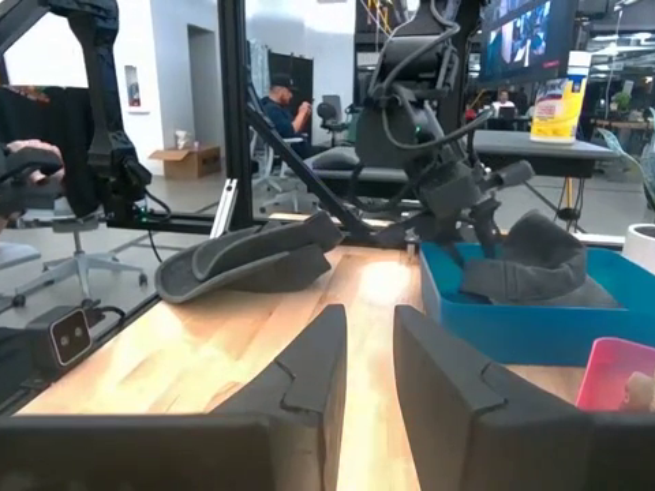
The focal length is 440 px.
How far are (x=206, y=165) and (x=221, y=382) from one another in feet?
14.947

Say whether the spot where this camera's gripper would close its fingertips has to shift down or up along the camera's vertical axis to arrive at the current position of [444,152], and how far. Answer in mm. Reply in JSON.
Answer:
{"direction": "up", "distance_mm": 113}

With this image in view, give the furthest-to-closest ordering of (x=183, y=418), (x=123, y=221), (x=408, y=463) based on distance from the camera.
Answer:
1. (x=123, y=221)
2. (x=408, y=463)
3. (x=183, y=418)

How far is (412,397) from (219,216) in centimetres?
70.3

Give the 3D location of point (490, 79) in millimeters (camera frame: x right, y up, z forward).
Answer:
(464, 471, 1255)

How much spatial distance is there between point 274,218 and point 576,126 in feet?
2.542

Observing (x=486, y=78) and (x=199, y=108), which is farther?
(x=199, y=108)

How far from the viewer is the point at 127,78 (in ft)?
14.926

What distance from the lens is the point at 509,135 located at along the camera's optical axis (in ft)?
3.871

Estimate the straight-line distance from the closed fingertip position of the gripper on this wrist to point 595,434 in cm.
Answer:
7.2

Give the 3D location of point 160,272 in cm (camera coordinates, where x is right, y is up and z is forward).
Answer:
(-22.8, -3.6, 60.6)

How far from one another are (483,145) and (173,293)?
2.612 ft

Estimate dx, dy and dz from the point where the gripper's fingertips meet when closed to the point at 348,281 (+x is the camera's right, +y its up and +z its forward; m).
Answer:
(0.019, -0.033, 0.528)

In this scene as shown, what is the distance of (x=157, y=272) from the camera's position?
609 mm

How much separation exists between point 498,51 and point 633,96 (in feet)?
13.754

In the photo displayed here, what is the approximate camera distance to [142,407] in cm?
37.8

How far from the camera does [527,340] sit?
0.425 metres

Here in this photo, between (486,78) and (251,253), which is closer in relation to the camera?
(251,253)

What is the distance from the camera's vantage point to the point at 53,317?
0.405 meters

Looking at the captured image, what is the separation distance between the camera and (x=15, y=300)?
2.400m

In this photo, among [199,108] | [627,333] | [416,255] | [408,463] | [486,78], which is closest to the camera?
[408,463]

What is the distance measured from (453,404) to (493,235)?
452 millimetres

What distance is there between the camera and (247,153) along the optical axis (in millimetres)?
784

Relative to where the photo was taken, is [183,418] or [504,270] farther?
[504,270]

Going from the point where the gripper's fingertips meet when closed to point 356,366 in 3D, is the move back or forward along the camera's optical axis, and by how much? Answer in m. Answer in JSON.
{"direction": "forward", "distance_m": 0.332}

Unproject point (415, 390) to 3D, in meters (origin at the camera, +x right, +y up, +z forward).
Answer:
(0.017, -0.028, 0.085)

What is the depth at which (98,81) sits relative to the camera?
0.722 metres
